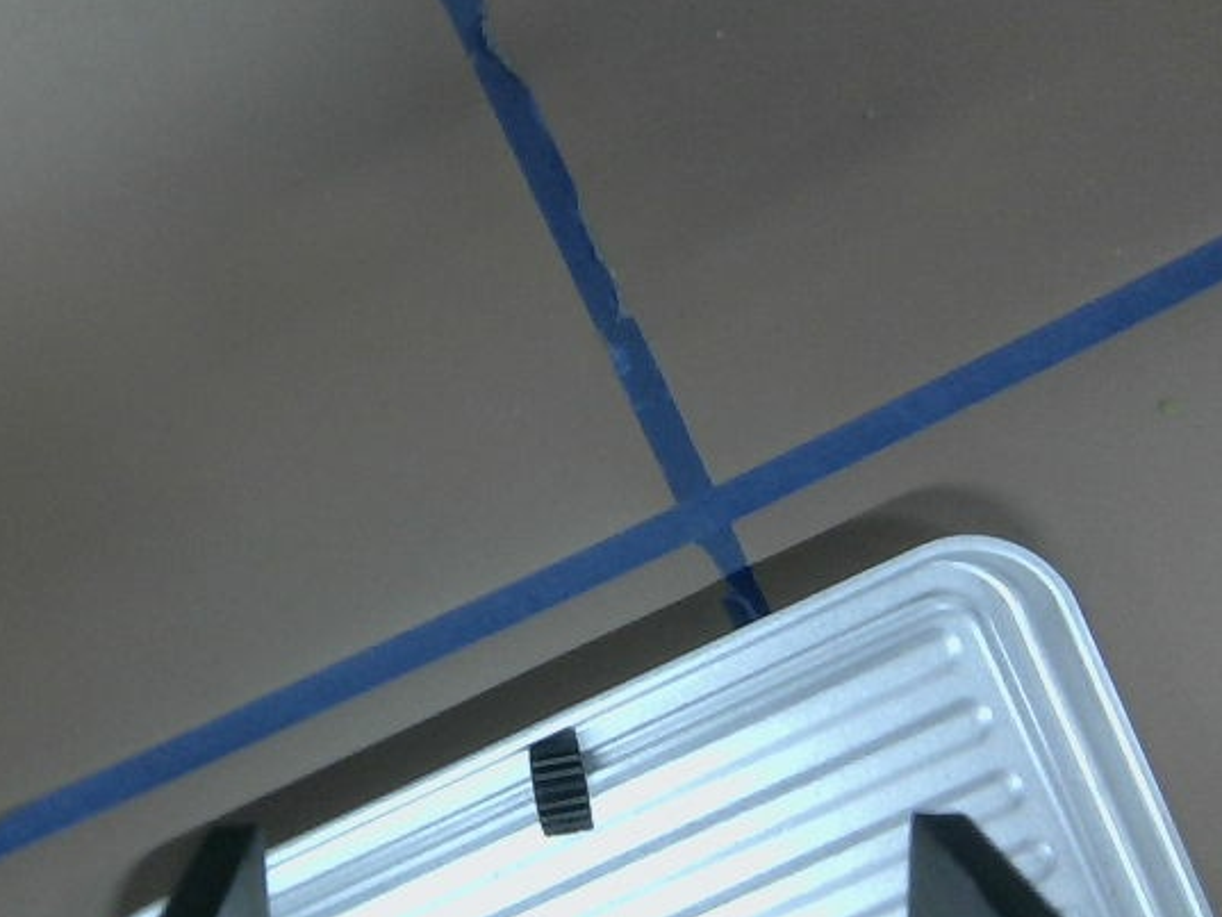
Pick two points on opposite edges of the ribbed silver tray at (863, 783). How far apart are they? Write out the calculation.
Physical span ≈ 19.8 cm
Edges: (324, 826), (1145, 756)
Apparent span = √((1145 - 324)² + (826 - 756)²) = 824 px
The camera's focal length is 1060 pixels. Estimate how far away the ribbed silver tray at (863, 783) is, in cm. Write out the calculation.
Distance = focal length × physical span / apparent span = 1060 × 19.8 / 824 = 25.5 cm
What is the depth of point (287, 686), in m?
0.27
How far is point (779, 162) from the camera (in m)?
0.25
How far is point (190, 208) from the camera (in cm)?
25.6
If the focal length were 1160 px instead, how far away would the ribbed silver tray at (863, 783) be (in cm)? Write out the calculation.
Distance = focal length × physical span / apparent span = 1160 × 19.8 / 824 = 27.9 cm
